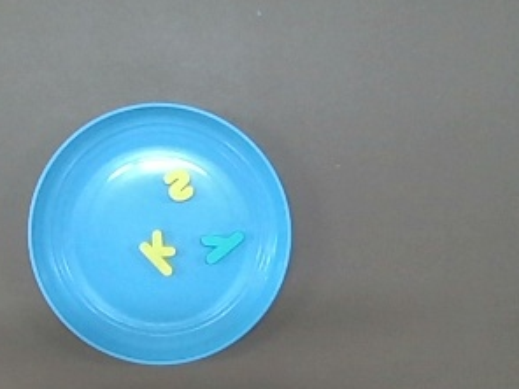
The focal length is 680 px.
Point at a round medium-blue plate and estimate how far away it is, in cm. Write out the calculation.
Location: (83, 302)
Opposite edges: (28, 234), (291, 234)
Apparent size = 291 − 28 = 263 px
Actual size ≈ 19.7 cm
Distance from the camera = focal length × actual size ÷ apparent size = 680 × 19.7 ÷ 263 = 50.9 cm
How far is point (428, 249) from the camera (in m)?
0.537
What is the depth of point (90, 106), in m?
0.519
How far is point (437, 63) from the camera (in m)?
0.515
